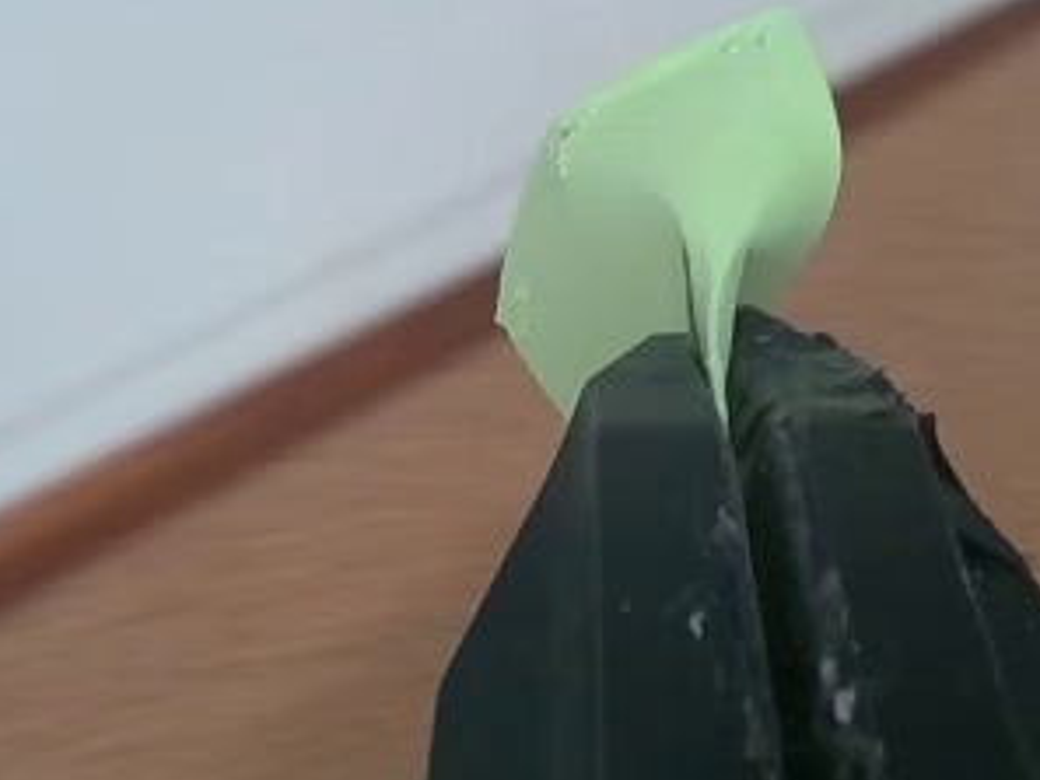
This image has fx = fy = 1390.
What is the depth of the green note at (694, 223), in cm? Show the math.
True size ~ 2.3 cm
Endpoints: (543, 141), (789, 276)
Size in the image = sqrt((789 - 543)**2 + (276 - 141)**2) = 281 px
Depth = focal length * true size / size in the image = 1390 * 2.3 / 281 = 11.4 cm
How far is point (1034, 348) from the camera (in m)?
0.30
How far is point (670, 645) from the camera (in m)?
0.06
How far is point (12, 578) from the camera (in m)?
0.23
